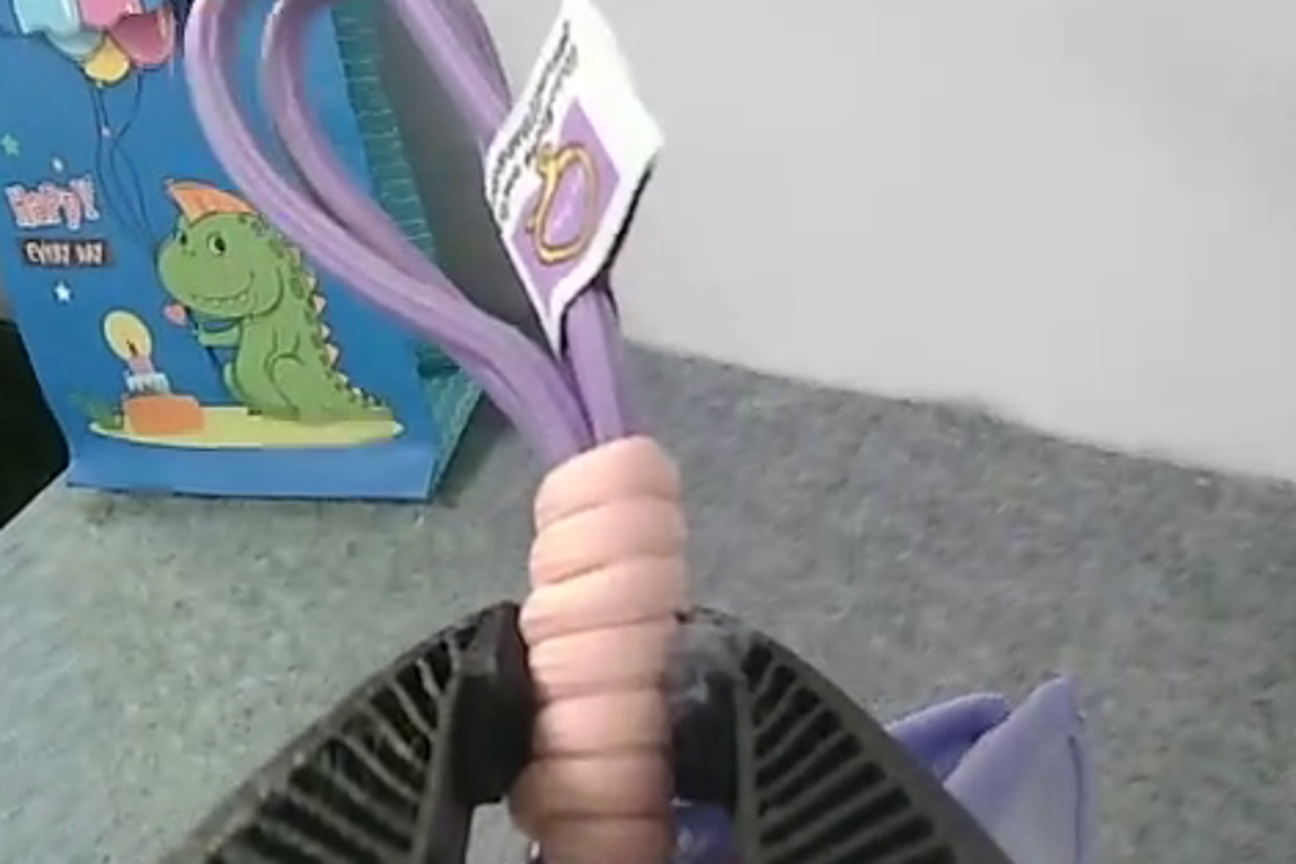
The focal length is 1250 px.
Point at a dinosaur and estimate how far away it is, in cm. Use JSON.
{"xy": [238, 279], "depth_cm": 44.7}
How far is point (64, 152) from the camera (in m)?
0.438
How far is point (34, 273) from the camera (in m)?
0.466
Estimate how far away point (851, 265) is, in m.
0.425
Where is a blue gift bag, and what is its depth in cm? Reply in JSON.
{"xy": [147, 293], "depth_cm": 46.3}
